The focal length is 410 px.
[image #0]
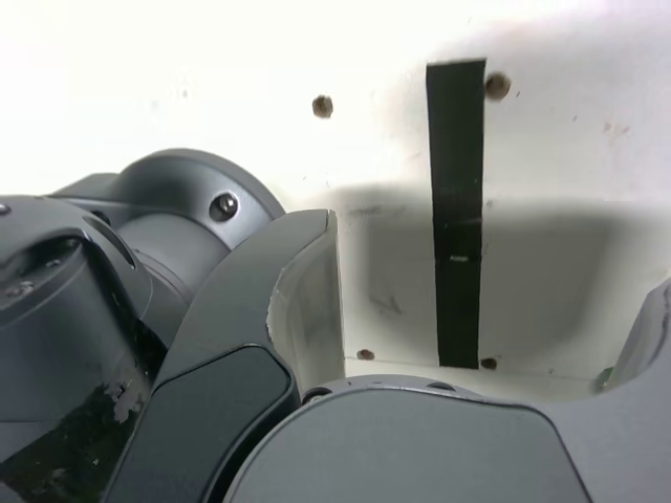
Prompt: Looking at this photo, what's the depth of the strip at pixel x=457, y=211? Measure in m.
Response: 0.170m

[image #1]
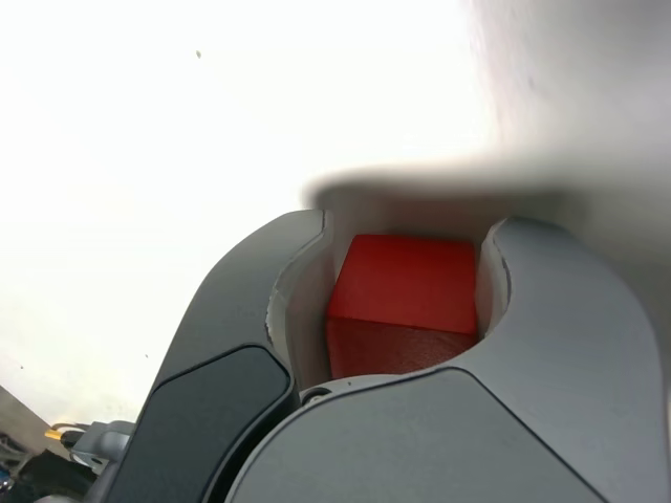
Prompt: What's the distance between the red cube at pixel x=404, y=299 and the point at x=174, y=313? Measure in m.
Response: 0.154m

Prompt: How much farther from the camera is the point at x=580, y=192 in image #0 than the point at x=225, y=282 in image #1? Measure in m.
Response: 0.064m

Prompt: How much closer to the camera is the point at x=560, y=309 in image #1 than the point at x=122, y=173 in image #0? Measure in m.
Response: 0.117m

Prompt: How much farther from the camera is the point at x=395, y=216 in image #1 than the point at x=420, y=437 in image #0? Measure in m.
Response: 0.085m

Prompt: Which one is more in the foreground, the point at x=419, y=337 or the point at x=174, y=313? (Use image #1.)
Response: the point at x=419, y=337

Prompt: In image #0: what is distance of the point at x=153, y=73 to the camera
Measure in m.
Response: 0.172m

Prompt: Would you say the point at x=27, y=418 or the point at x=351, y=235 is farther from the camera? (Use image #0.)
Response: the point at x=351, y=235

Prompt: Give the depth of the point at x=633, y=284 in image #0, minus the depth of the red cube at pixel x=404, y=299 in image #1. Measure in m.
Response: 0.055m

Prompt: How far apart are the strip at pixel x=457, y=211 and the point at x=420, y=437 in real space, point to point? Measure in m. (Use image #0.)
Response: 0.130m

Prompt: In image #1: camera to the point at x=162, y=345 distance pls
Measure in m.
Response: 0.251m

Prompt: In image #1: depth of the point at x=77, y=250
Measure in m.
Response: 0.214m

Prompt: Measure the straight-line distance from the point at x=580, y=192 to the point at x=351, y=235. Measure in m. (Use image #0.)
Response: 0.094m

